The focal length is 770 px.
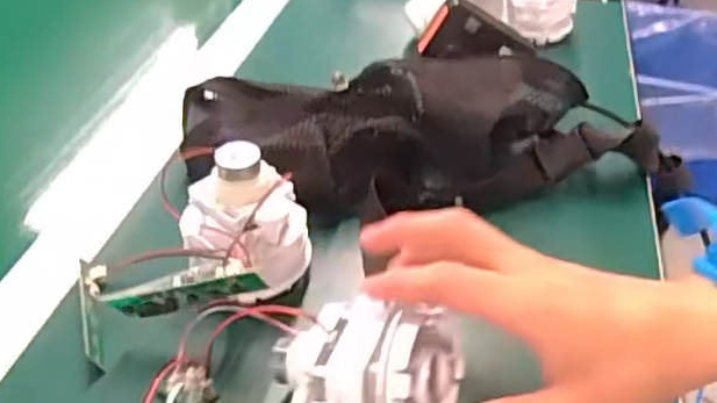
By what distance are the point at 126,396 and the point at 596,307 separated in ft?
0.824

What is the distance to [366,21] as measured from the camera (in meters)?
0.836

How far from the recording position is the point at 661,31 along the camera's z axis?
2.204 m

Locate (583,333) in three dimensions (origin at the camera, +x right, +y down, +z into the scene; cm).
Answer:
(9.2, 5.4, 31.0)

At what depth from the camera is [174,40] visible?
3.115ft

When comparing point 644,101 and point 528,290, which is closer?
point 528,290

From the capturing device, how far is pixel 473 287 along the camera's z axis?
1.067 ft

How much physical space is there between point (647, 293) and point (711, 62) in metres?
2.025

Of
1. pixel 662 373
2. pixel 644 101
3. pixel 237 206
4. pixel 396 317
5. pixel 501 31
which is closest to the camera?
pixel 662 373

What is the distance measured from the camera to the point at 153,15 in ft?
3.184

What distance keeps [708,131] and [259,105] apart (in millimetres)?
1546

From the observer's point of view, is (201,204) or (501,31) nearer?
(201,204)

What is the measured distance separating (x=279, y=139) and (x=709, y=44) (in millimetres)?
1926

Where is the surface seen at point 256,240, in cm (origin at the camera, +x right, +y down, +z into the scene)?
(-5.6, 2.2, 43.0)

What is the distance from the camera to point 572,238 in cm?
54.6

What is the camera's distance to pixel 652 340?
1.002 ft

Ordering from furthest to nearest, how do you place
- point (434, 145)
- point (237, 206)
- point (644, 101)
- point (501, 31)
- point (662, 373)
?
point (644, 101)
point (501, 31)
point (434, 145)
point (237, 206)
point (662, 373)

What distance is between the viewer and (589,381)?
12.14 inches

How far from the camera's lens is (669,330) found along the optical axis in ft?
1.005

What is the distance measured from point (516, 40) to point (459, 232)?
0.914ft

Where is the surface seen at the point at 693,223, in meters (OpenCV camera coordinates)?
(0.157, 0.010, 0.355)

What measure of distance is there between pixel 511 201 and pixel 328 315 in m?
0.195

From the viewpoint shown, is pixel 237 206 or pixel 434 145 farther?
pixel 434 145
